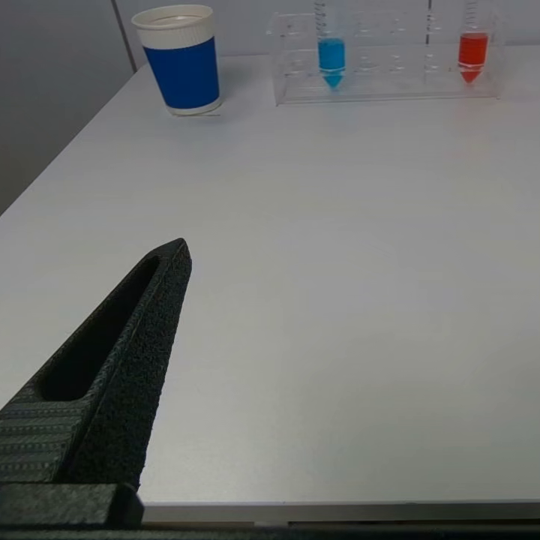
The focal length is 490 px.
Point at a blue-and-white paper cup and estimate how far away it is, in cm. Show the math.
Location: (175, 27)
Edge pixels: (149, 63), (216, 56)
Size in pixels = sqrt((216 - 149)**2 + (63 - 56)**2) = 67 px
Real size ~ 6.6 cm
Distance = focal length * real size / size in pixels = 490 * 6.6 / 67 = 48.3 cm
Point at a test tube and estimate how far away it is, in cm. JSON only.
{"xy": [475, 38], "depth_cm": 50.1}
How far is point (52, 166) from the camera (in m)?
0.447
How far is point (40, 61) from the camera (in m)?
0.701
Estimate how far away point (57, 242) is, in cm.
35.7
